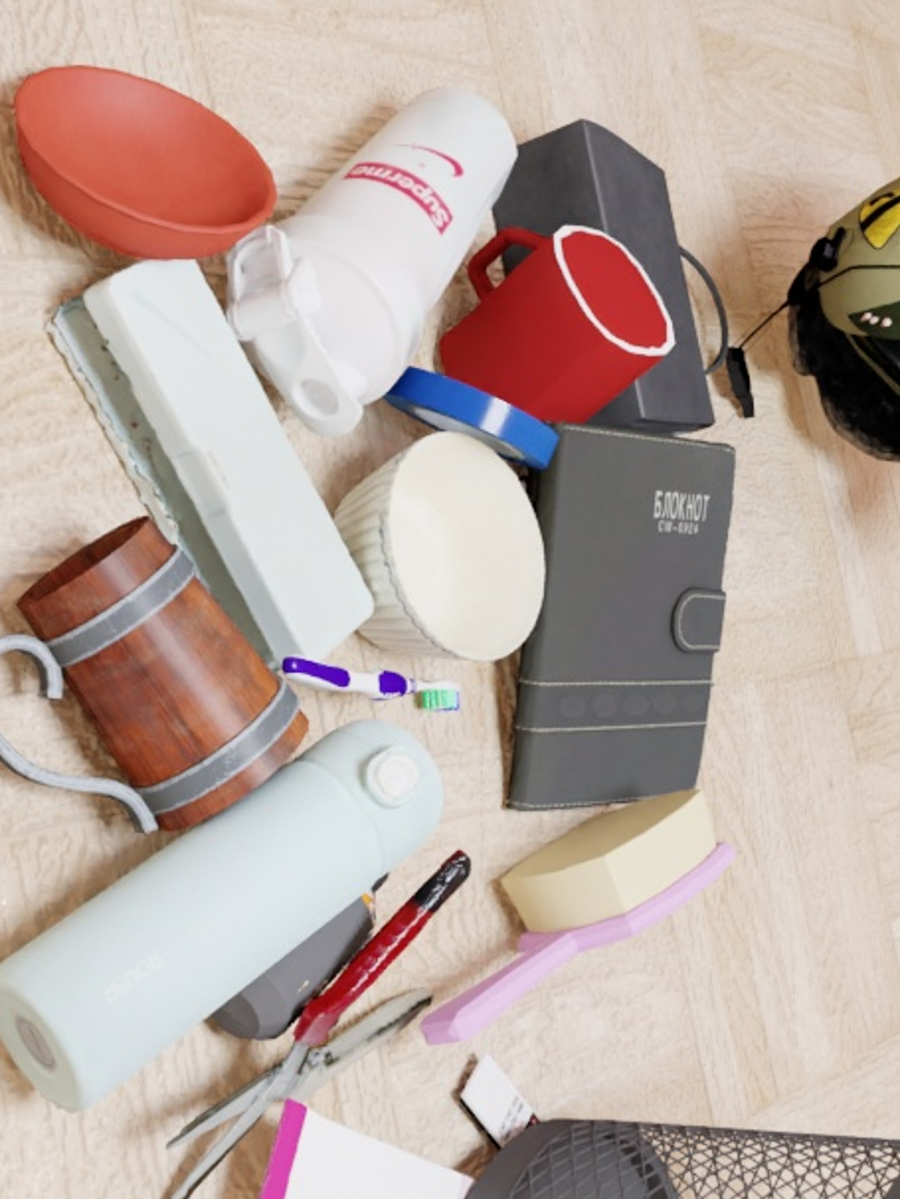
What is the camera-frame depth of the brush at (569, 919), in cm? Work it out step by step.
Opposite edges: (423, 1036), (731, 846)
Actual size across the view ≈ 18.2 cm
Size in pixels = √((731 − 423)² + (1036 − 846)²) = 362 px
Focal length ≈ 1820 px
Depth = focal length × actual size ÷ size in pixels = 1820 × 18.2 ÷ 362 = 91.5 cm
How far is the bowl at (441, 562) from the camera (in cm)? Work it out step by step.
Opposite edges: (443, 432), (443, 659)
Actual size across the view ≈ 11.4 cm
Size in pixels = 659 − 432 = 227 px
Depth = focal length × actual size ÷ size in pixels = 1820 × 11.4 ÷ 227 = 91.4 cm
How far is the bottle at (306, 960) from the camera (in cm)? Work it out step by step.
Opposite edges: (209, 1025), (374, 893)
Actual size across the view ≈ 9.4 cm
Size in pixels = √((374 − 209)² + (1025 − 893)²) = 211 px
Depth = focal length × actual size ÷ size in pixels = 1820 × 9.4 ÷ 211 = 81.1 cm
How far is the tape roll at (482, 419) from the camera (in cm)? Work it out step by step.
Opposite edges: (395, 383), (555, 452)
Actual size across the view ≈ 8.8 cm
Size in pixels = √((555 − 395)² + (452 − 383)²) = 174 px
Depth = focal length × actual size ÷ size in pixels = 1820 × 8.8 ÷ 174 = 92.0 cm
